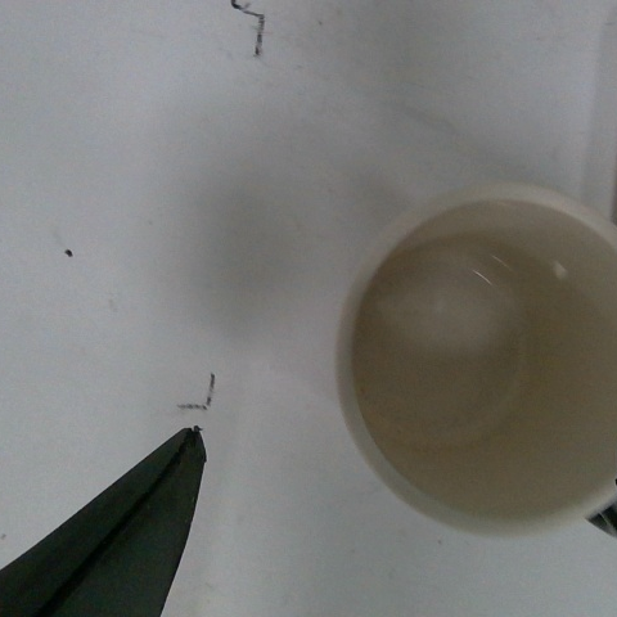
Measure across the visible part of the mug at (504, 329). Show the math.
Real size ≈ 9.0 cm
Endpoints: (504, 184), (504, 531)
Apparent size = 531 - 184 = 347 px
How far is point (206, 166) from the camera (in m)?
0.211
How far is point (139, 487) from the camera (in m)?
0.080
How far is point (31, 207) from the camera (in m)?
0.202
